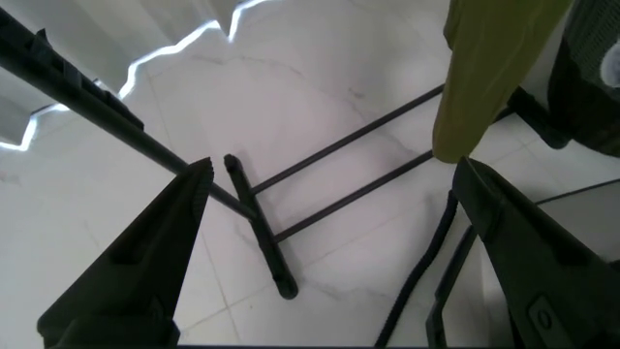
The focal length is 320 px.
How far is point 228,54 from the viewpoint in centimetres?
103.9

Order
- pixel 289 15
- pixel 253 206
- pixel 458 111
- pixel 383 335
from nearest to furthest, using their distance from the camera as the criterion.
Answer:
pixel 458 111 < pixel 383 335 < pixel 253 206 < pixel 289 15

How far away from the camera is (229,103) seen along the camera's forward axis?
0.960m

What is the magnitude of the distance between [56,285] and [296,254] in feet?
2.160

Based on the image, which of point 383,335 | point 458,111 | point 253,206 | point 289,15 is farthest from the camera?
point 289,15

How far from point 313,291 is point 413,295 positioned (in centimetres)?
21.7

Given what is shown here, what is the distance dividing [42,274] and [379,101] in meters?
1.036

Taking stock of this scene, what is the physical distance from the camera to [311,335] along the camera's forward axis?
0.682 m

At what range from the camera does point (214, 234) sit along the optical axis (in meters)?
0.809

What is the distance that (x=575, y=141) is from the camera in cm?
72.8

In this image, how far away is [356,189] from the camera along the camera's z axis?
784 millimetres

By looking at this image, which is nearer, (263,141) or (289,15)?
(263,141)

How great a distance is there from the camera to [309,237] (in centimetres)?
76.3

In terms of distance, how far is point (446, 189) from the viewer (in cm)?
73.9

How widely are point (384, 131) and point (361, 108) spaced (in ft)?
0.310

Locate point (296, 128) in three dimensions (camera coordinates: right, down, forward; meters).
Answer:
(-0.025, -0.127, 0.882)

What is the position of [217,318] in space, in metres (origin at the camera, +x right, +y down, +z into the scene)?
(-0.206, 0.336, 0.733)

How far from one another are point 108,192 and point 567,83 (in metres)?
1.185

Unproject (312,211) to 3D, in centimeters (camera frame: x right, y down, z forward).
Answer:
(1.6, 9.3, 78.4)

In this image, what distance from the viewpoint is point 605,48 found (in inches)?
21.34

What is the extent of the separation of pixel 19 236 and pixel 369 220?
3.282ft

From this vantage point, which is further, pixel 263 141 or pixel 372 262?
pixel 263 141
